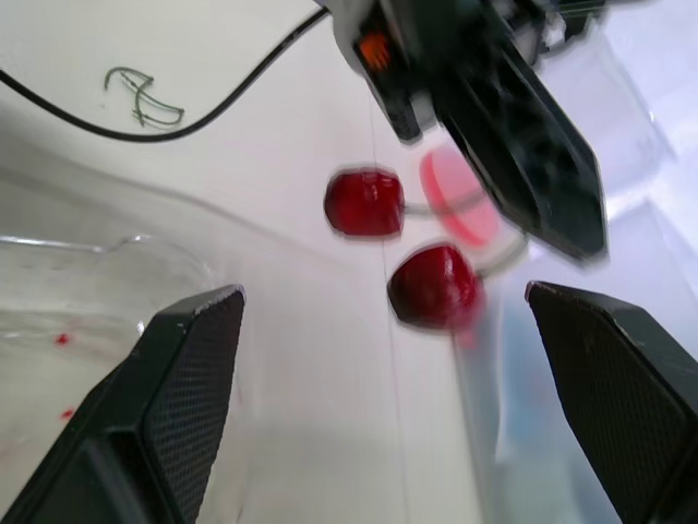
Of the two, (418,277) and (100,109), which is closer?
(418,277)

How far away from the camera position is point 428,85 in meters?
0.132

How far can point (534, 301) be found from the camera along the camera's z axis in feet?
0.323

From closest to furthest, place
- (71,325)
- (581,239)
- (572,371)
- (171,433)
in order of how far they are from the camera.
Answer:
1. (171,433)
2. (572,371)
3. (581,239)
4. (71,325)

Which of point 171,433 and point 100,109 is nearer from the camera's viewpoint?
point 171,433

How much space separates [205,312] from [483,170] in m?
0.089

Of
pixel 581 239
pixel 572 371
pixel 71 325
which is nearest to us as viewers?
pixel 572 371

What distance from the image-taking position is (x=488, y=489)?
0.396m

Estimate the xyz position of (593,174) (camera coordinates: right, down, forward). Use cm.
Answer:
(6.3, -2.3, 11.0)

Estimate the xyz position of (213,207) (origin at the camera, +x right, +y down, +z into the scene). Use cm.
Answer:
(-10.7, -4.3, 32.8)

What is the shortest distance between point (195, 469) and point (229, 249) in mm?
267

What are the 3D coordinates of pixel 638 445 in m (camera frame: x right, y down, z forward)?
(0.043, 0.027, 0.063)

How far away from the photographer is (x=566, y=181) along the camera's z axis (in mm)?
110

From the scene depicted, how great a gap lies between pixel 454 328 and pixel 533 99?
6.8 cm

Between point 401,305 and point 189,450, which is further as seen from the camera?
point 401,305

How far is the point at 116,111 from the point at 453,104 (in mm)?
275

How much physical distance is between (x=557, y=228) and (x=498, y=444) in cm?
35.1

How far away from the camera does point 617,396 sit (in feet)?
0.221

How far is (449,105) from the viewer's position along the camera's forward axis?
12.9cm

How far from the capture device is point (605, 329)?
0.232 feet

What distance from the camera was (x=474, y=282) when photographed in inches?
4.75

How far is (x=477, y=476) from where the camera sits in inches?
15.99

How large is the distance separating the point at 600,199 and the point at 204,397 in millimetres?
106
